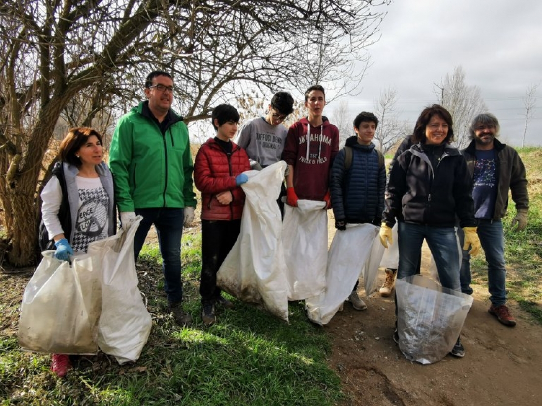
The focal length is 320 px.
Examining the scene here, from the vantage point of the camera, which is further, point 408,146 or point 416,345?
point 408,146

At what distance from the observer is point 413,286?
2.40 m

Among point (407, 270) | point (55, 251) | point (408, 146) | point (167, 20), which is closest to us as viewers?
point (55, 251)

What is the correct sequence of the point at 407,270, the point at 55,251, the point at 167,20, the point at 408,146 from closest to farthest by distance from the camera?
the point at 55,251 → the point at 167,20 → the point at 407,270 → the point at 408,146

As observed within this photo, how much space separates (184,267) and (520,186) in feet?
11.7

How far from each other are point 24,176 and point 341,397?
3486mm

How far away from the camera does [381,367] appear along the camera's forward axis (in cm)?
237

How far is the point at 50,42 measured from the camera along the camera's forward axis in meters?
2.52

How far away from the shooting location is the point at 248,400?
183cm

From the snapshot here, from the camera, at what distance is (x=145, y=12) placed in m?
2.71

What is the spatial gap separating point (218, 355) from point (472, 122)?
9.82 ft

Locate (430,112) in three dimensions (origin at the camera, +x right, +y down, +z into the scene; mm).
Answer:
(1246, -707, 2463)

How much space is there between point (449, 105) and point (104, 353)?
98.0ft

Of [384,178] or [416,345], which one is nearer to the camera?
[416,345]

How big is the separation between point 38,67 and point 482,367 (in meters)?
4.53

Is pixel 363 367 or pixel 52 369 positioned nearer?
pixel 52 369

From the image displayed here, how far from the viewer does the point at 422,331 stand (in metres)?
2.39

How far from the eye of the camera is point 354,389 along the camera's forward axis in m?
2.13

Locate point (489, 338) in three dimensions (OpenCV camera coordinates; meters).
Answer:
(1.91, 1.19, 2.77)

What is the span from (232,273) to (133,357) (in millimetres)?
887

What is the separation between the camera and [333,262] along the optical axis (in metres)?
2.82

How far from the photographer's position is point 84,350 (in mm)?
1803

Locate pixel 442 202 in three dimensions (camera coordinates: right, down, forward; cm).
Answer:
(130, 0, 239)
